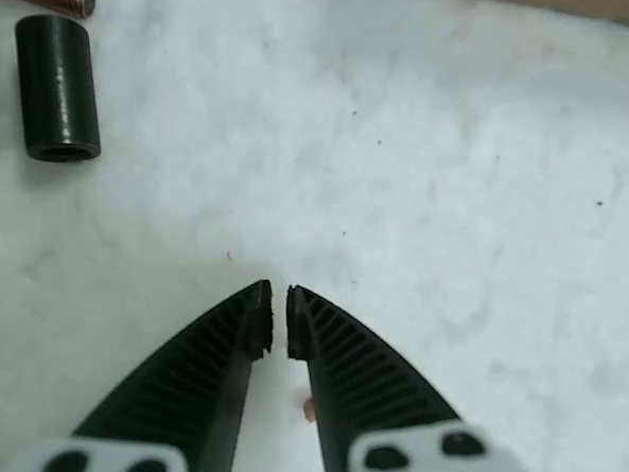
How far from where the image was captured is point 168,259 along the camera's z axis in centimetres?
13.4

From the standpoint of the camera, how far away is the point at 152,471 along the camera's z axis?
0.07 meters

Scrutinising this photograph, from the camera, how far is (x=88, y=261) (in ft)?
0.44

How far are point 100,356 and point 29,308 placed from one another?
0.079ft

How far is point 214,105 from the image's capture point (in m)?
0.14

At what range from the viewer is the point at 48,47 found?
0.372ft

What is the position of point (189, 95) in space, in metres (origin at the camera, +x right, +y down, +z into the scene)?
(-0.036, -0.040, 0.137)

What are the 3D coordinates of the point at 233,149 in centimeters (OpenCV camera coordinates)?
(-2.3, -2.5, 13.8)

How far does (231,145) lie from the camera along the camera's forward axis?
0.451ft

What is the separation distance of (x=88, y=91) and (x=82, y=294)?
55mm

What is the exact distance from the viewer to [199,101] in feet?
0.45

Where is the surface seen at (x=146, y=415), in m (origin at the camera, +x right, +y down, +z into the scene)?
(-0.031, 0.033, 0.088)

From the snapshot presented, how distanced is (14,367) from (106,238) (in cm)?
4.3

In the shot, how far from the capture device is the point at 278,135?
139 millimetres

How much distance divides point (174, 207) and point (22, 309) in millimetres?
50

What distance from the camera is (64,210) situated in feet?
0.44

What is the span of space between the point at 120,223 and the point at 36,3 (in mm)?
65

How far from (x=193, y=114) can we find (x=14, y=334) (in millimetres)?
79
